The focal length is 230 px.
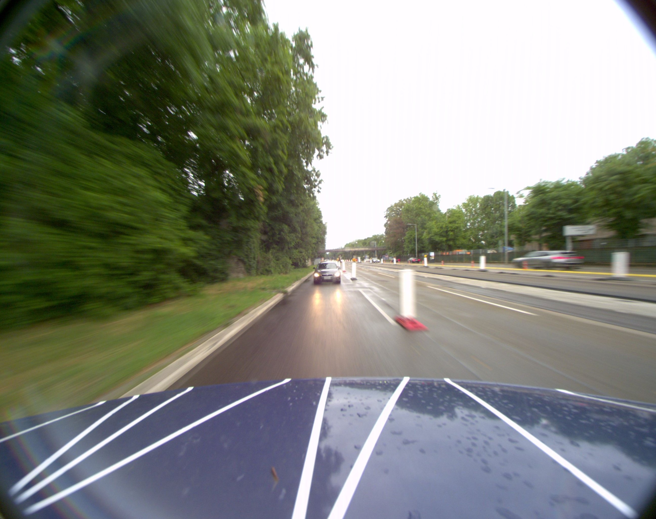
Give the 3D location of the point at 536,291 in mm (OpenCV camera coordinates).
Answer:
(7910, 1119, 8778)

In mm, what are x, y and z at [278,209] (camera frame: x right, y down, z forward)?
(-4950, -5079, 22418)

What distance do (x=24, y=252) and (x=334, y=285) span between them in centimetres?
1098

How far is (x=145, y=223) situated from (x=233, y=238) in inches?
273

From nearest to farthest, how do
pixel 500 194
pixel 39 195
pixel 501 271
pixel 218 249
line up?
pixel 39 195, pixel 218 249, pixel 501 271, pixel 500 194

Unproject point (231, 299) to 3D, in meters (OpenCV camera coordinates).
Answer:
(-3.92, 1.48, 9.26)

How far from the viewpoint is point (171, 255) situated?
250 inches

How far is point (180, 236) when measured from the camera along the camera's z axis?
842 centimetres

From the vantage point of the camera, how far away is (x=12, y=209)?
171 inches

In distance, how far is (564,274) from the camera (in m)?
13.4

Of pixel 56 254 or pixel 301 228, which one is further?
pixel 301 228

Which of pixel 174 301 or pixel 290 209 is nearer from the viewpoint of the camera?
pixel 174 301

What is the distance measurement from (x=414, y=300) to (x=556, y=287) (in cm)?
793

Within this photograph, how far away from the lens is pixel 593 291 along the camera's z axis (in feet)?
26.0

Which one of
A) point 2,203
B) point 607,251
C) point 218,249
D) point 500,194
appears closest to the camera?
point 2,203

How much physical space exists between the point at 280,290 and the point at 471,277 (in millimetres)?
11629

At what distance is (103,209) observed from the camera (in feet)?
16.6

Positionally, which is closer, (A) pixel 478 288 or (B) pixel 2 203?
(B) pixel 2 203

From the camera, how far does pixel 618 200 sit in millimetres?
20800

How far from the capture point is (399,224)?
77.8 m

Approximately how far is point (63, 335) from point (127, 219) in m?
2.72

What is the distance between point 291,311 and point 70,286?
5.25 m

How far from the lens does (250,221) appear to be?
44.3ft
